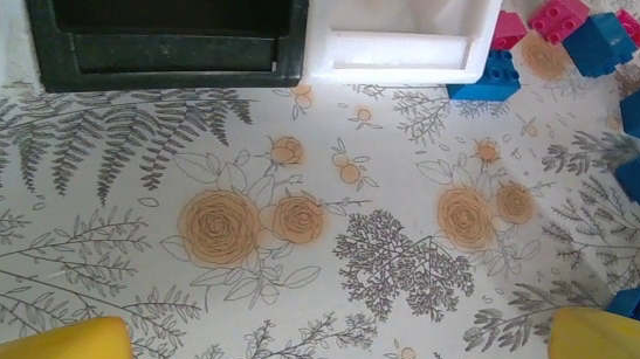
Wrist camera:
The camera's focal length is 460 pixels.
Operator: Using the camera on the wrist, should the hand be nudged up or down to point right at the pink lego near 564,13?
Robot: up
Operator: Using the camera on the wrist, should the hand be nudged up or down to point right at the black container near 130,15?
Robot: up
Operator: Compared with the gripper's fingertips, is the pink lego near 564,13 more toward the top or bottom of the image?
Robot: top
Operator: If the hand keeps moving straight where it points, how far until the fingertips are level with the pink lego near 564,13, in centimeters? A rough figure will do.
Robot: 30
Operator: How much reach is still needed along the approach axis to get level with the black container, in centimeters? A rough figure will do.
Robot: 20
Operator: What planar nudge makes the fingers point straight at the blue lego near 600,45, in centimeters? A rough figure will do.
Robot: right: 21 / up: 0
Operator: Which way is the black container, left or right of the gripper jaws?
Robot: left
